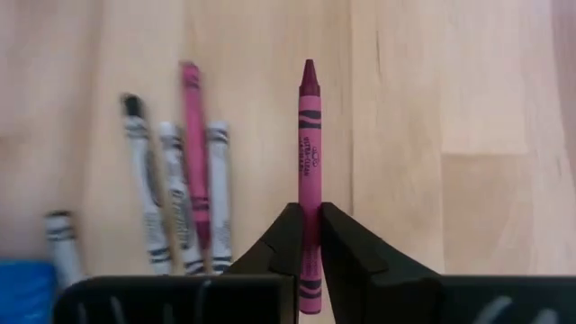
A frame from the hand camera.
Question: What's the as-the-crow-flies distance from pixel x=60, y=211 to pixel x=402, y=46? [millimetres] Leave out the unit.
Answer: 193

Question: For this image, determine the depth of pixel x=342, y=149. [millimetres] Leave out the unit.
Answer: 148

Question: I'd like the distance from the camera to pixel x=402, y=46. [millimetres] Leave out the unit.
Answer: 156

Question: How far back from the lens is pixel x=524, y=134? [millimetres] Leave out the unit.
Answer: 151

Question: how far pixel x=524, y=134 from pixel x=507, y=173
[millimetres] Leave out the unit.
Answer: 23

